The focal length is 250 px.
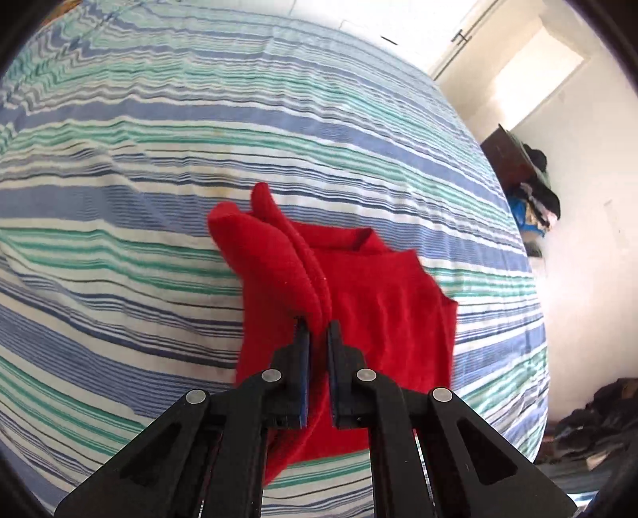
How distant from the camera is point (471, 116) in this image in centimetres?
220.1

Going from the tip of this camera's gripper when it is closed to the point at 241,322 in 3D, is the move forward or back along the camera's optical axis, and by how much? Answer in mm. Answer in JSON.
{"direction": "forward", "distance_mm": 93}

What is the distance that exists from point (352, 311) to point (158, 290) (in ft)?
0.67

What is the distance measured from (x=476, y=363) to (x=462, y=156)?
1.914 ft

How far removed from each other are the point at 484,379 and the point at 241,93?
0.67 metres

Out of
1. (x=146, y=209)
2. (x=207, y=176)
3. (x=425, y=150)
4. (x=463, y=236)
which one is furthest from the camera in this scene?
(x=425, y=150)

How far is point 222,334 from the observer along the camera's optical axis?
214 millimetres

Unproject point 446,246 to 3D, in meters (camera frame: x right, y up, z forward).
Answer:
(0.222, 0.028, 0.376)

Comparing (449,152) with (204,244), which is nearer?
(204,244)

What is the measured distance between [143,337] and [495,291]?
0.56 m

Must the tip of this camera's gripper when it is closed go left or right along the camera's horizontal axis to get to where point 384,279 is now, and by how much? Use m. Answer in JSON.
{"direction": "right", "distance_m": 0.083}

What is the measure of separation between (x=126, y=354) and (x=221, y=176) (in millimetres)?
231

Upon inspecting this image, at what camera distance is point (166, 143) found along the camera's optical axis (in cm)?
27.1

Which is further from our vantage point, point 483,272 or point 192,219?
point 483,272

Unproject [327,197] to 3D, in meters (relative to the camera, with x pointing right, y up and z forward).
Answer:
(0.016, 0.088, 0.320)

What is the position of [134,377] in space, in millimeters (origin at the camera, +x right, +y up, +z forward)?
(-168, -106, 163)

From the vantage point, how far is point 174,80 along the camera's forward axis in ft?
1.08

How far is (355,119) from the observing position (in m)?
0.43

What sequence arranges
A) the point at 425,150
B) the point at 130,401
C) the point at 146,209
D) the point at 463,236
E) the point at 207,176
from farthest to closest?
the point at 425,150 → the point at 463,236 → the point at 207,176 → the point at 146,209 → the point at 130,401

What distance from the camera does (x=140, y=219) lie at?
0.22 metres

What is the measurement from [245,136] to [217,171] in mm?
83

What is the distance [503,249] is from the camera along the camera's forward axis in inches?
18.52

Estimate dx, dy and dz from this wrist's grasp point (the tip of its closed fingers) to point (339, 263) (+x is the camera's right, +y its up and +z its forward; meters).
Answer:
(0.027, 0.034, 0.147)

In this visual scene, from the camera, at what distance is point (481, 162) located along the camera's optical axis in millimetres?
645

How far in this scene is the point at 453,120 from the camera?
739 millimetres

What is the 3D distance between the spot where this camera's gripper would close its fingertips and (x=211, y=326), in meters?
0.13

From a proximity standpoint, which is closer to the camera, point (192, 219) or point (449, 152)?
point (192, 219)
